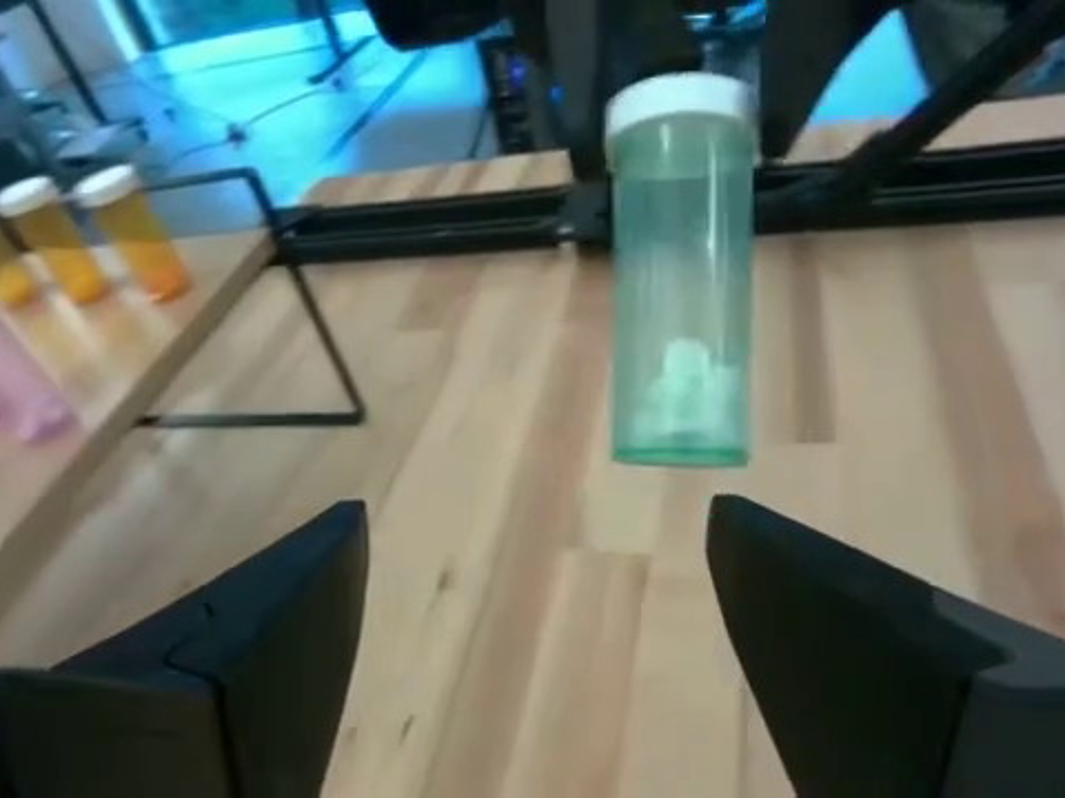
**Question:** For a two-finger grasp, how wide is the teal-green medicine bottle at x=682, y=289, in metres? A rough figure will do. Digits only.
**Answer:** 0.02

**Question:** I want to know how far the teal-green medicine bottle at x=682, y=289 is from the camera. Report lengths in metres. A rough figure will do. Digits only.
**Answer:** 0.11

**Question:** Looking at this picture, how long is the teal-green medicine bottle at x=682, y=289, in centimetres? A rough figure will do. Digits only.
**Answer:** 6

